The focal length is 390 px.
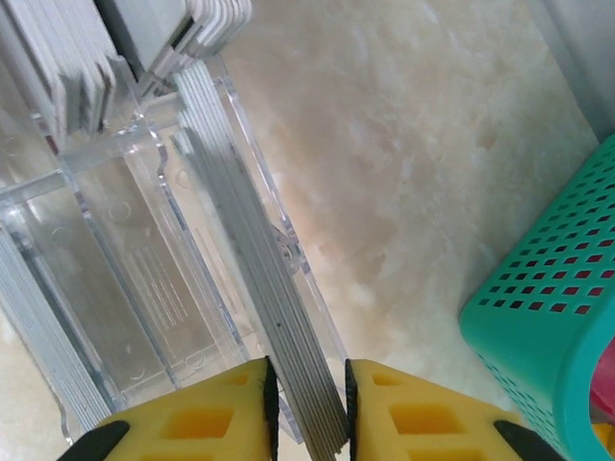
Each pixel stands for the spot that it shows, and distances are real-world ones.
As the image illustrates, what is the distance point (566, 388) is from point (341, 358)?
0.113 metres

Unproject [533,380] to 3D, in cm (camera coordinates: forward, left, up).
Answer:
(16.6, -9.7, -6.4)

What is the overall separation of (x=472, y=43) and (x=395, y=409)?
0.246m

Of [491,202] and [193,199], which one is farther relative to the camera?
[491,202]

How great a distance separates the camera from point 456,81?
0.240 meters

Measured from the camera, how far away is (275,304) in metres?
0.078

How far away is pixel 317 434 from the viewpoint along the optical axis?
0.261ft

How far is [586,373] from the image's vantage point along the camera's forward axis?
13.7 centimetres

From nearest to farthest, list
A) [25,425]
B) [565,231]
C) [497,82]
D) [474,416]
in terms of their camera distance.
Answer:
[474,416], [25,425], [565,231], [497,82]

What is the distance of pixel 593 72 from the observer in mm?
272

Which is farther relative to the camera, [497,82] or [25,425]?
[497,82]

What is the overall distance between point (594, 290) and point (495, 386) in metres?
0.123

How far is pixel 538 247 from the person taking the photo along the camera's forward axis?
22.9 cm

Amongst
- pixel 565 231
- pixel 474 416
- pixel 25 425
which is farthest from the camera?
pixel 565 231

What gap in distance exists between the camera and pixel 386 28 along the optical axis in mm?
223

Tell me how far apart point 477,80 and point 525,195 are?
83mm

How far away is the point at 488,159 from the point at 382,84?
88mm

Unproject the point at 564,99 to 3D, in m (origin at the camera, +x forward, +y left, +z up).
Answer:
(0.272, -0.181, 0.092)

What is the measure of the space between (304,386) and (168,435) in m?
0.028

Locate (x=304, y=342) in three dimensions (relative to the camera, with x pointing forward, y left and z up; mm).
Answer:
(80, 1, -23)

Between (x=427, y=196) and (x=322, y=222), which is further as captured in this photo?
(x=427, y=196)

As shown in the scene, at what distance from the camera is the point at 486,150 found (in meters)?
0.250

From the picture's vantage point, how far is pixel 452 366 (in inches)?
9.77
